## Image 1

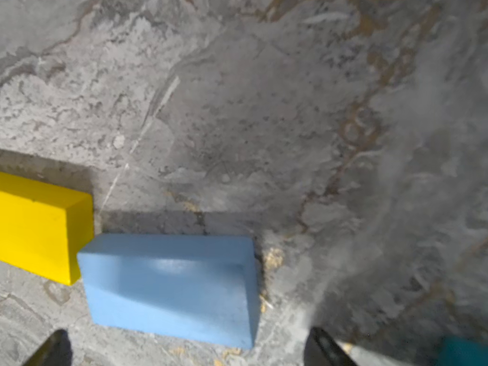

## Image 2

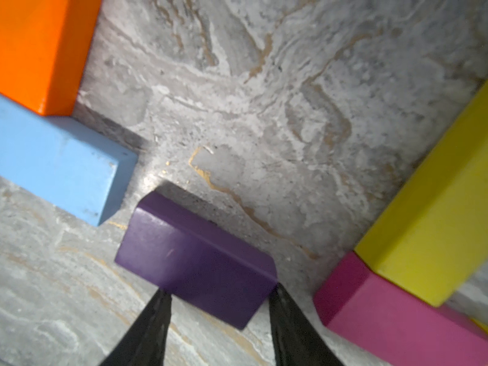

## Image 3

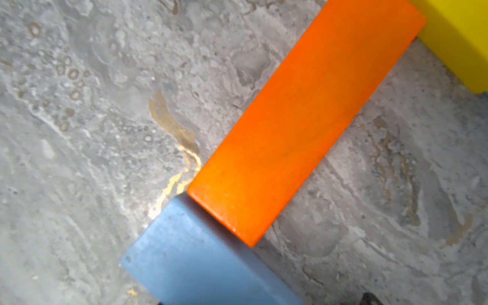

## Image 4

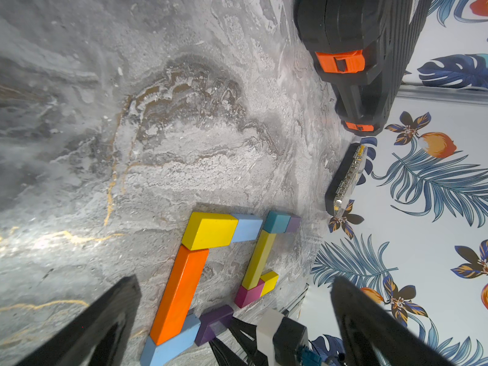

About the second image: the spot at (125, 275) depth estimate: 97 mm
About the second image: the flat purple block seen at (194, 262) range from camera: 80 mm
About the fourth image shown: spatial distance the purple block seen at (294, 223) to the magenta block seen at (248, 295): 144 mm
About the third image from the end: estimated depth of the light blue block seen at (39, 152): 67 mm
